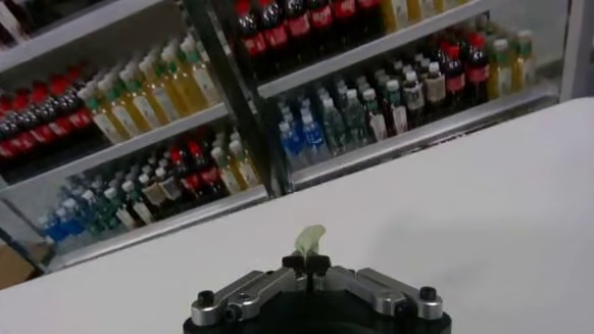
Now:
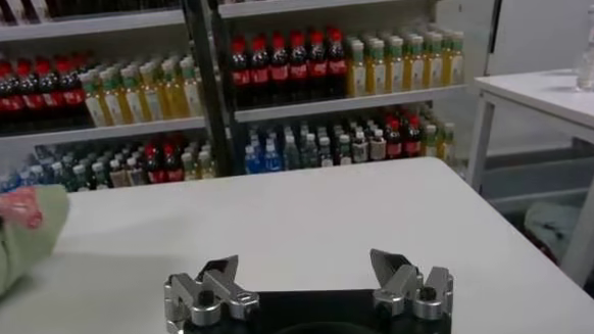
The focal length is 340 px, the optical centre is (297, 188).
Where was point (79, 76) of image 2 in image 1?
[78, 93]
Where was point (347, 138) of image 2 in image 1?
[396, 84]
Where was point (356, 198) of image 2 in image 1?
[498, 197]
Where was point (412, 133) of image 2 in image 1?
[477, 56]
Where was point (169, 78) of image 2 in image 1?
[174, 68]
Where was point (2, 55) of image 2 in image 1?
[1, 91]
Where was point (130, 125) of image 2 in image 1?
[147, 133]
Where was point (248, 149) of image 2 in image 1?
[282, 126]
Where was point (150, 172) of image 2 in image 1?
[183, 178]
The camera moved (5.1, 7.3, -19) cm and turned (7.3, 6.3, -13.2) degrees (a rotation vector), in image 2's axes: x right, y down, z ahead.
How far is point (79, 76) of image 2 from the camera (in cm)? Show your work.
Match in image 1: (78, 93)
Lens distortion: small
Without the rotation = (78, 93) rotated by (-7.3, -6.3, 13.2) degrees = (56, 80)
Disparity in x = 56 − 79 = -23 px
Pixels from centre = 56 − 297 = -241 px
Depth = (focal length × move right − pixels from centre × move ahead) / disparity = (340 × 5.1 − (-241) × (-19)) / (-23) = (1734 − 4579) / (-23) = -2845 / (-23) = 123.7 cm
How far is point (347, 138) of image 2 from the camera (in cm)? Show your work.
Match in image 1: (396, 84)
Lens distortion: small
Without the rotation = (396, 84) rotated by (-7.3, -6.3, 13.2) degrees = (370, 151)
Disparity in x = 370 − 347 = 23 px
Pixels from centre = 370 − 297 = 73 px
Depth = (focal length × move right − pixels from centre × move ahead) / disparity = (340 × 5.1 − 73 × (-19)) / 23 = (1734 − (-1387)) / 23 = 3121 / 23 = 135.7 cm
